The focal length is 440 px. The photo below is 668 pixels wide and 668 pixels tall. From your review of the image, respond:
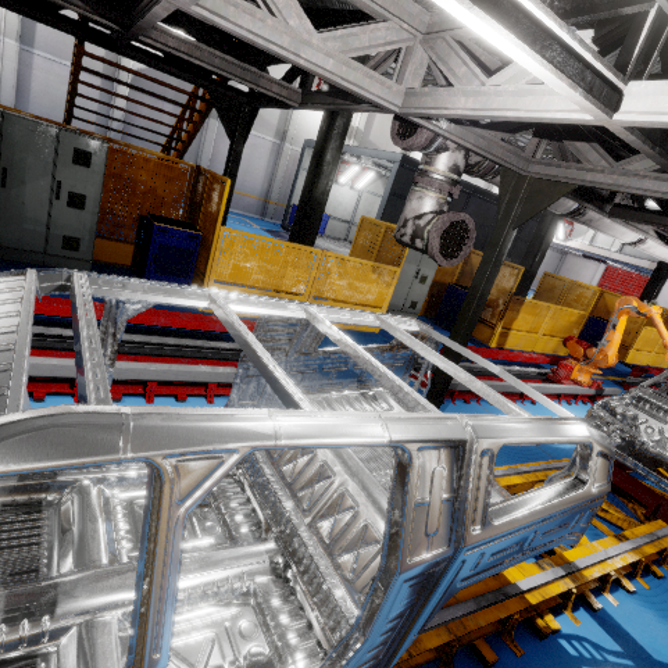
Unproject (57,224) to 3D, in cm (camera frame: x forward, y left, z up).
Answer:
(722, 452, 179)

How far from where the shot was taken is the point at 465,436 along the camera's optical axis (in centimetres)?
183

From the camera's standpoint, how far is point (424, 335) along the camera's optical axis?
147 inches

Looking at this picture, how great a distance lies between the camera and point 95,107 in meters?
18.9

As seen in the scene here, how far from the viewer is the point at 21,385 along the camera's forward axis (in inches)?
46.9

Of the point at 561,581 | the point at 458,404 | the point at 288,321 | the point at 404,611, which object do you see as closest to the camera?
the point at 404,611

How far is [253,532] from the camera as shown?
2859 mm

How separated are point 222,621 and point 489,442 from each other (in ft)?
5.53

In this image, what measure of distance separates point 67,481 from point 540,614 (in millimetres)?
3576

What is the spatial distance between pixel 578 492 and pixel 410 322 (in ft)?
5.19

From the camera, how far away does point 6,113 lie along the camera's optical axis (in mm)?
6380

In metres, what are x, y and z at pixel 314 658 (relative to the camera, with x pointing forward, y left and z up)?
(2.21, 0.10, -1.63)

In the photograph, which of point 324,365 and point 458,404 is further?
point 458,404

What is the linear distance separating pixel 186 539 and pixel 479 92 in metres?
3.72

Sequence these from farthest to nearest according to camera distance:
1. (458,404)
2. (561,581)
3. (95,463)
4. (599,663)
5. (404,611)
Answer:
(458,404)
(561,581)
(599,663)
(404,611)
(95,463)

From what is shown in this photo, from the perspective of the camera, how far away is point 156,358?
5140 mm

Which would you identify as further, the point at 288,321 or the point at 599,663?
the point at 599,663

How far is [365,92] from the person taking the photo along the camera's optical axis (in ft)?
12.6

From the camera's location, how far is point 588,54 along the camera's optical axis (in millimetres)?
2255

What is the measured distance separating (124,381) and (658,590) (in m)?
5.65

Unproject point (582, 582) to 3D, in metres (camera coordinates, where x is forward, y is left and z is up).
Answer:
(3.73, -2.08, -2.08)

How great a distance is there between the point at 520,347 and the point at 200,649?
12.5 meters

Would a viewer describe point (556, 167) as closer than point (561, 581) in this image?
No
